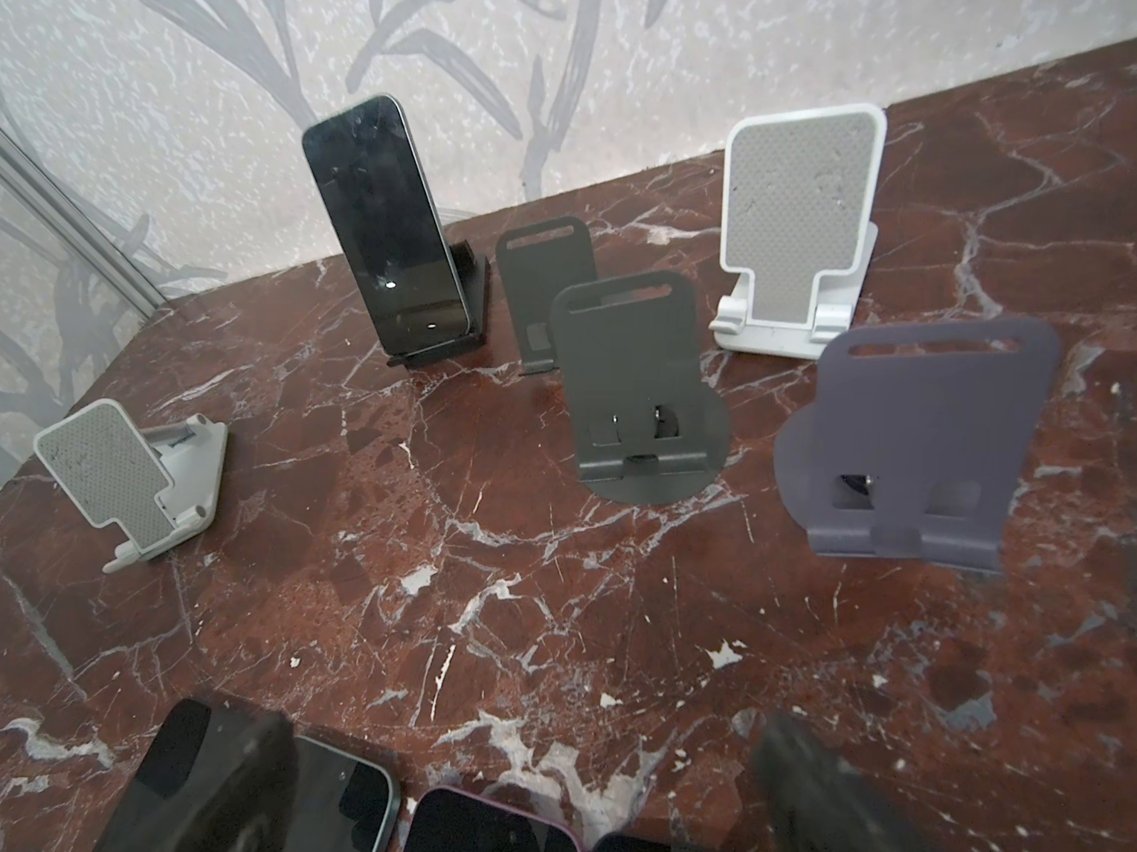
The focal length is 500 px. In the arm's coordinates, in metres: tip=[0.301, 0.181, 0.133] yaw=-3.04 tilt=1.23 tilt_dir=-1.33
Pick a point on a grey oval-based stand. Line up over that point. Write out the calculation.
Grey oval-based stand: pixel (897, 459)
Where the gripper would land: (639, 829)
Offset right in the picture ≈ 0.114 m
Offset up in the picture ≈ 0.088 m
Picture right, in the arm's axes = (cos(yaw), sin(yaw)) = (cos(-3.04), sin(-3.04)) = (-0.995, -0.101)
Picture up, in the arm's axes = (-sin(yaw), cos(yaw)) = (0.101, -0.995)
Move = offset right · picture right + offset up · picture up = 0.114 · (-0.995, -0.101) + 0.088 · (0.101, -0.995) = (-0.105, -0.099) m
Goal = tip + move = (0.301, 0.181) + (-0.105, -0.099) = (0.196, 0.082) m
Length of the move = √((-0.105)² + (-0.099)²) = 0.144 m
Lined up before the move (within 0.02 m)? 0.144 ≥ 0.02, so no
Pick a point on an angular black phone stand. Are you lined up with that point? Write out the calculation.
Angular black phone stand: pixel (650, 419)
Where the gripper would land: (639, 829)
Offset right in the picture ≈ 0.037 m
Offset up in the picture ≈ 0.134 m
Picture right, in the arm's axes = (cos(yaw), sin(yaw)) = (cos(-3.04), sin(-3.04)) = (-0.995, -0.101)
Picture up, in the arm's axes = (-sin(yaw), cos(yaw)) = (0.101, -0.995)
Move = offset right · picture right + offset up · picture up = 0.037 · (-0.995, -0.101) + 0.134 · (0.101, -0.995) = (-0.023, -0.137) m
Goal = tip + move = (0.301, 0.181) + (-0.023, -0.137) = (0.278, 0.044) m
Length of the move = √((-0.023)² + (-0.137)²) = 0.139 m
Lined up (within 0.02 m)? 0.139 ≥ 0.02, so no
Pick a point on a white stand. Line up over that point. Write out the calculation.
White stand: pixel (139, 481)
Where the gripper would land: (639, 829)
Offset right in the picture ≈ -0.295 m
Offset up in the picture ≈ 0.190 m
Picture right, in the arm's axes = (cos(yaw), sin(yaw)) = (cos(-3.04), sin(-3.04)) = (-0.995, -0.101)
Picture up, in the arm's axes = (-sin(yaw), cos(yaw)) = (0.101, -0.995)
Move = offset right · picture right + offset up · picture up = -0.295 · (-0.995, -0.101) + 0.190 · (0.101, -0.995) = (0.313, -0.159) m
Goal = tip + move = (0.301, 0.181) + (0.313, -0.159) = (0.614, 0.022) m
Length of the move = √(0.313² + (-0.159)²) = 0.351 m
Lined up before the move (within 0.02 m)? 0.351 ≥ 0.02, so no
